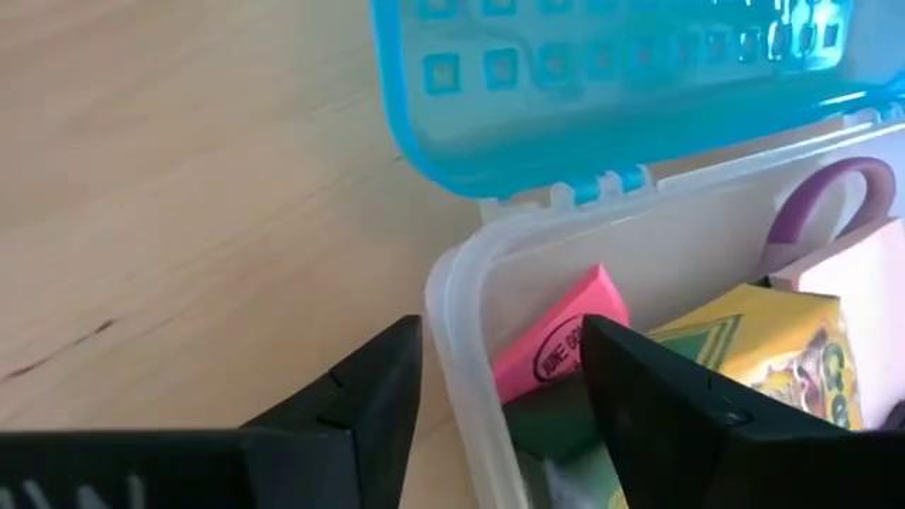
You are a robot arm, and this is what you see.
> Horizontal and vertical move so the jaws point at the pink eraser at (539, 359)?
Right: 0.013 m and down: 0.013 m.
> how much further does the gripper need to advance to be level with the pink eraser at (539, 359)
0.012 m.
